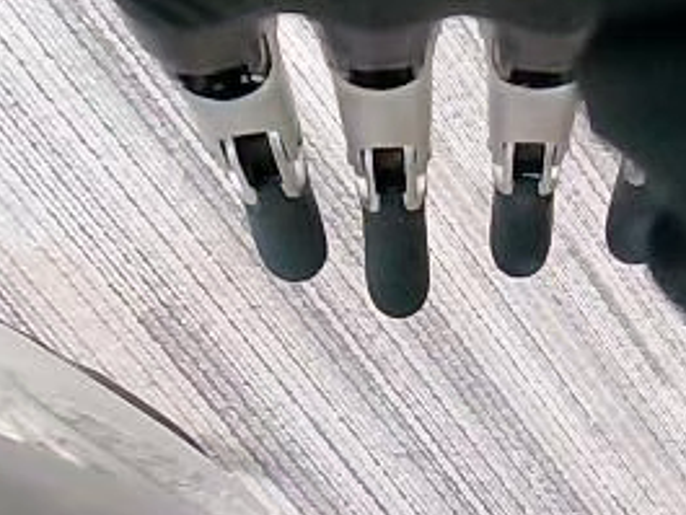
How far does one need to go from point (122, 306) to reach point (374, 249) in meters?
0.32

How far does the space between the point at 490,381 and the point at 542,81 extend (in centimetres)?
39.7

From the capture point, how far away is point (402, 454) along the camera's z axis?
1.549ft

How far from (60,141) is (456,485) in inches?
11.96

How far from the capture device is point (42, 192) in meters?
0.46

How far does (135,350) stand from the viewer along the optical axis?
445 millimetres

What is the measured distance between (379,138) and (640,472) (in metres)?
0.47

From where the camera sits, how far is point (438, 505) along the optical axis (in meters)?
0.47

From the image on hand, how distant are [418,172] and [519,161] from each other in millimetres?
26

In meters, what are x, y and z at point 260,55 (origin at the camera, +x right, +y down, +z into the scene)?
(-0.010, -0.026, 0.112)

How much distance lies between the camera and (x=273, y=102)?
0.460 ft

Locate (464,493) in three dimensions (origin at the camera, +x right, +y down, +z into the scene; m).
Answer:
(0.077, 0.150, 0.476)

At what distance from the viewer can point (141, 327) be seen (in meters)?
0.45

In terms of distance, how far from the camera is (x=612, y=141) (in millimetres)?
65

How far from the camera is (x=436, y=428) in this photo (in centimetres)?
48.4

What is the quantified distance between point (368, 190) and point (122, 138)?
36.2cm

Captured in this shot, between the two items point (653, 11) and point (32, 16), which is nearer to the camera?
point (653, 11)

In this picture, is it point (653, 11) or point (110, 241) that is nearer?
point (653, 11)

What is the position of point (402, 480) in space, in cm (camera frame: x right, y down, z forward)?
(3.6, 13.7, 46.7)

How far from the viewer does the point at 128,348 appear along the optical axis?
444 mm
